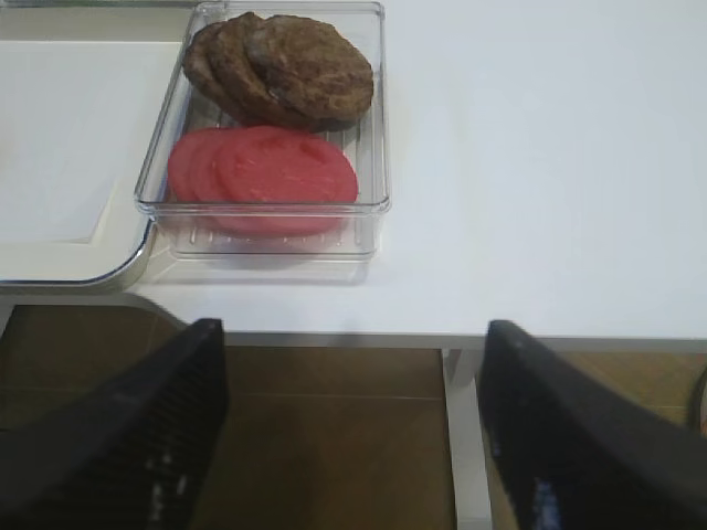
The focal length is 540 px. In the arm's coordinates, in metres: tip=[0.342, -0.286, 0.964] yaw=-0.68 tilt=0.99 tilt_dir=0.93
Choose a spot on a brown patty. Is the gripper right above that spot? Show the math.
Brown patty: at (317, 74)
Going straight down, the gripper lands at: (368, 491)
Offset right in the picture: about -0.030 m
Offset up in the picture: about 0.241 m
Picture right, in the arm's axes = (cos(yaw), sin(yaw)) = (cos(-0.68), sin(-0.68)) = (0.778, -0.629)
Picture up, in the arm's axes = (-sin(yaw), cos(yaw)) = (0.629, 0.778)
Move = offset right * picture right + offset up * picture up = -0.030 * (0.778, -0.629) + 0.241 * (0.629, 0.778) = (0.128, 0.206) m
Target = tip + move = (0.342, -0.286) + (0.128, 0.206) = (0.470, -0.080) m
Distance to move = sqrt(0.128^2 + 0.206^2) = 0.243 m
Lined up (within 0.02 m)? 0.243 >= 0.02, so no
